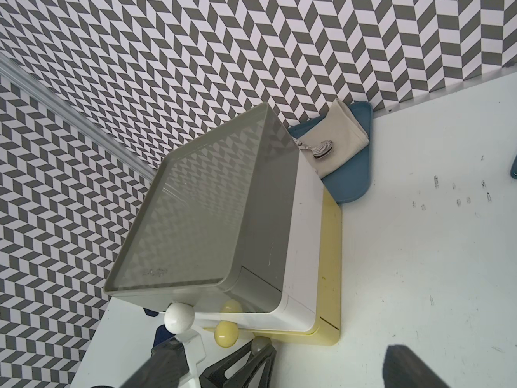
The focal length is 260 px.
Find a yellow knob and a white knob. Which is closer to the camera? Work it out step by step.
Yellow knob: at (227, 330), depth ≈ 29.5 cm
White knob: at (180, 314), depth ≈ 24.9 cm
Depths: 24.9 < 29.5
Answer: white knob
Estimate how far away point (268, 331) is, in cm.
30.7
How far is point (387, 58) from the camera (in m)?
0.432
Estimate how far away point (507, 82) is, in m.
0.370
